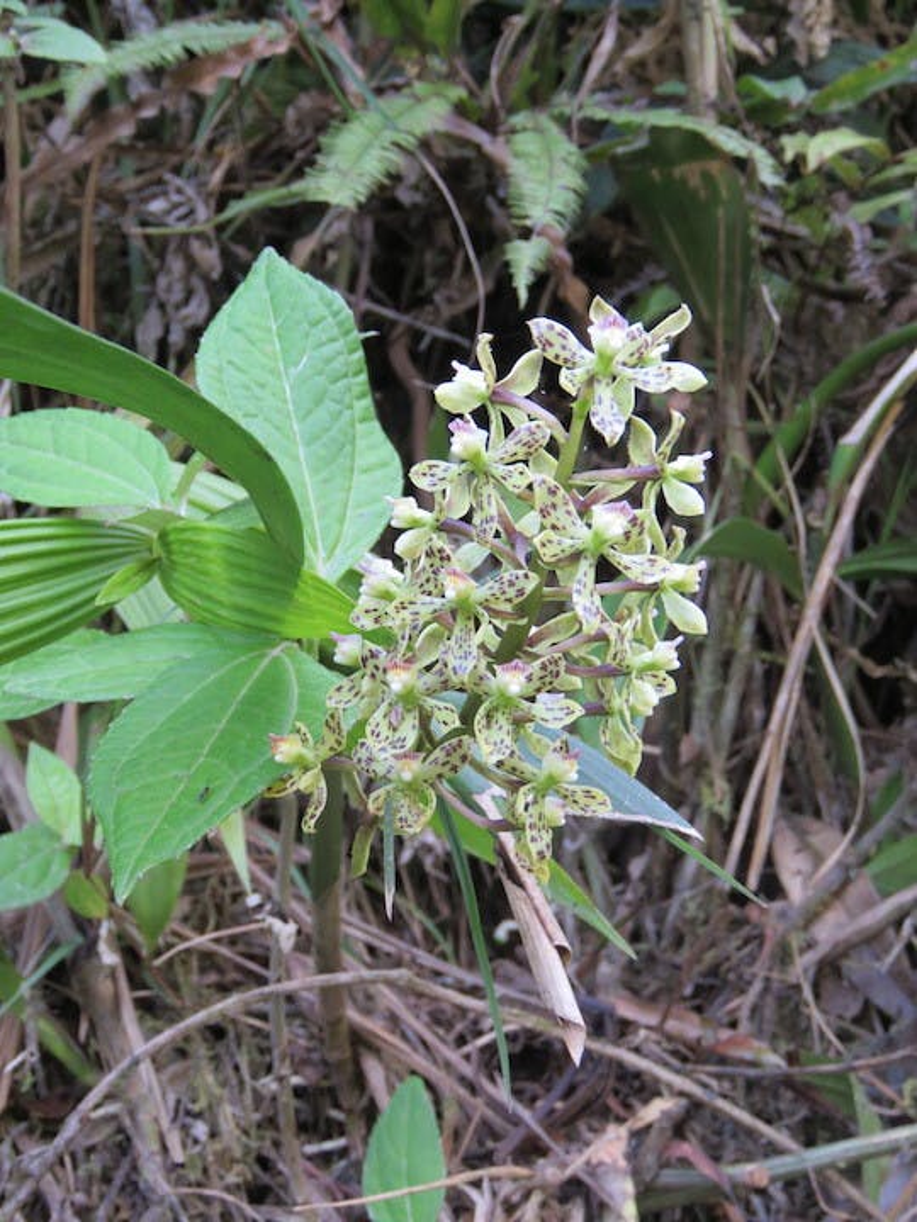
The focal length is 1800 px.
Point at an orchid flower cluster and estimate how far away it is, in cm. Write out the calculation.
Position in the image: (518, 593)
Endpoints: (406, 832), (681, 308)
Span in the image = √((681 - 406)² + (832 - 308)²) = 592 px
Physical span ≈ 15.6 cm
Distance from the camera = focal length · physical span / span in the image = 1800 · 15.6 / 592 = 47.4 cm
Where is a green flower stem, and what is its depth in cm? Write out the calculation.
Position in the image: (333, 949)
Endpoints: (326, 773), (357, 1149)
Span in the image = √((357 - 326)² + (1149 - 773)²) = 377 px
Physical span ≈ 12.1 cm
Distance from the camera = focal length · physical span / span in the image = 1800 · 12.1 / 377 = 57.8 cm
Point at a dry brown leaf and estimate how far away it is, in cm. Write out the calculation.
Position in the image: (542, 946)
Endpoints: (501, 832), (581, 1058)
Span in the image = √((581 - 501)² + (1058 - 832)²) = 240 px
Physical span ≈ 6.8 cm
Distance from the camera = focal length · physical span / span in the image = 1800 · 6.8 / 240 = 51.0 cm
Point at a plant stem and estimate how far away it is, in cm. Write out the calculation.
Position in the image: (281, 1005)
Endpoints: (281, 798), (294, 1199)
Span in the image = √((294 - 281)² + (1199 - 798)²) = 401 px
Physical span ≈ 13.5 cm
Distance from the camera = focal length · physical span / span in the image = 1800 · 13.5 / 401 = 60.6 cm
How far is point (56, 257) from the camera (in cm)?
83.8
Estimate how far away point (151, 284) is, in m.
0.846
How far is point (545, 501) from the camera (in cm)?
45.9
